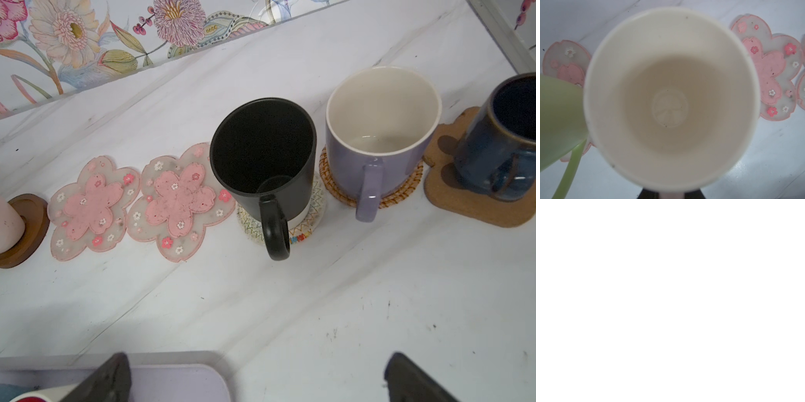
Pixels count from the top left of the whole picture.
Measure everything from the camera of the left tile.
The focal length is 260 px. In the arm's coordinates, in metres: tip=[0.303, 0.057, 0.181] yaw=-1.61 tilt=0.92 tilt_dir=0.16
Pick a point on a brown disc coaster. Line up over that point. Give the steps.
Brown disc coaster: pixel (30, 230)
Going straight down, the gripper lands at: (297, 354)
Gap right in the image ≈ -0.375 m
Gap up in the image ≈ 0.152 m
Image right, in the arm's axes = (cos(yaw), sin(yaw)) = (cos(-1.61), sin(-1.61)) = (-0.039, -0.999)
Image up, in the arm's axes = (-sin(yaw), cos(yaw)) = (0.999, -0.039)
Move = gap right · image right + gap up · image up = -0.375 · (-0.039, -0.999) + 0.152 · (0.999, -0.039) = (0.166, 0.369) m
New position = tip + move = (0.303, 0.057) + (0.166, 0.369) = (0.469, 0.426) m
Distance to move = √(0.166² + 0.369²) = 0.405 m
Already lined up (within 0.02 m)? 0.405 ≥ 0.02, so no
